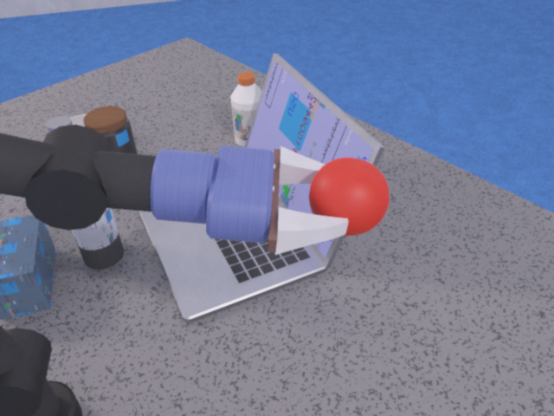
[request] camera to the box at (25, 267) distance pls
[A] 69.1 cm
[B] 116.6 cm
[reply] [A]
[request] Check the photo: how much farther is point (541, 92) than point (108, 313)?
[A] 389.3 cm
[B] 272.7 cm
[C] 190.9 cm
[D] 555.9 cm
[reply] [C]
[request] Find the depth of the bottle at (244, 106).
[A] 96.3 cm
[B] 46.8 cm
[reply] [A]
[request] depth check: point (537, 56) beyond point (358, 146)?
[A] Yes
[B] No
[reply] [A]
